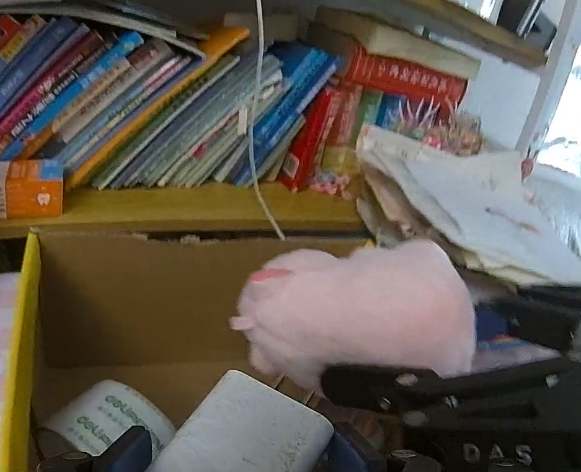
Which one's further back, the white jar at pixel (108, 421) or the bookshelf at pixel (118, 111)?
the bookshelf
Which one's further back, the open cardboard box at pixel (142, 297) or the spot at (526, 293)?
the open cardboard box at pixel (142, 297)
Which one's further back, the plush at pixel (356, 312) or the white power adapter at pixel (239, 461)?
the plush
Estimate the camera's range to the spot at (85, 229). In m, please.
0.42m
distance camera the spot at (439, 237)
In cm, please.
40cm
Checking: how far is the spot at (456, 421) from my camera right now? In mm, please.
121mm
